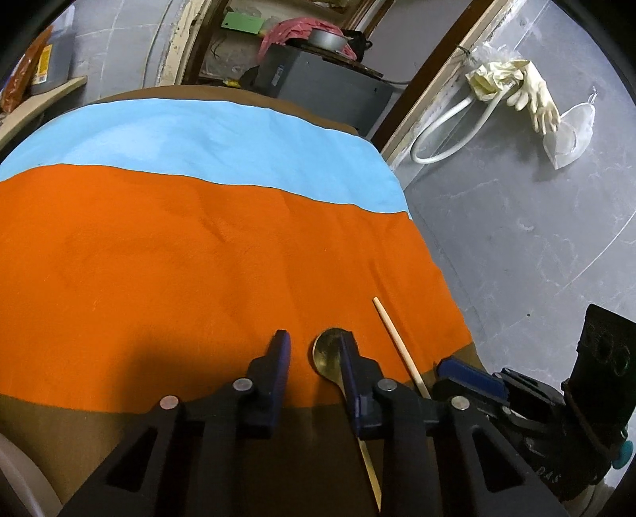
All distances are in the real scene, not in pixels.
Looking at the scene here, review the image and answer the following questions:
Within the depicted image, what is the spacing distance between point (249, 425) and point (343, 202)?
0.649 feet

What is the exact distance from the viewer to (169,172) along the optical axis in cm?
14.2

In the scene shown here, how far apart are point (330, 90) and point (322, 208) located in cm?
90.8

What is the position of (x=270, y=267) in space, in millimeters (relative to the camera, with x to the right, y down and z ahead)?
(-26, -6, 142)

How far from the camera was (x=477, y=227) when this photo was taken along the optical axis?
1.938 ft

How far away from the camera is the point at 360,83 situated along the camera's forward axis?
0.778 m

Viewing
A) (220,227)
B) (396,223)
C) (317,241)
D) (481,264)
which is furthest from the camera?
(481,264)

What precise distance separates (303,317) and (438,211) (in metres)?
0.752

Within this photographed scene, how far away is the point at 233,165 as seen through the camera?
177mm

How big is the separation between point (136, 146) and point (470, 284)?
0.777 metres

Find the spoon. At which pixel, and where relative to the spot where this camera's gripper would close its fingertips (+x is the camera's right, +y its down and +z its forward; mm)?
(328, 354), offset (7, 5, -9)

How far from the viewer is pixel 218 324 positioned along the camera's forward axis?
110 mm

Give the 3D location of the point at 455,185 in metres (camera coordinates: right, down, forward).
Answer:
(0.448, -0.292, 0.644)

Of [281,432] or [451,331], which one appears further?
[451,331]

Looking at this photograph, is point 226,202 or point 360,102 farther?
point 360,102

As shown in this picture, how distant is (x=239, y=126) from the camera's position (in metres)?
0.206

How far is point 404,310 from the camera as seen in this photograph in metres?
0.178

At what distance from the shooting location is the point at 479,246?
1.929 feet
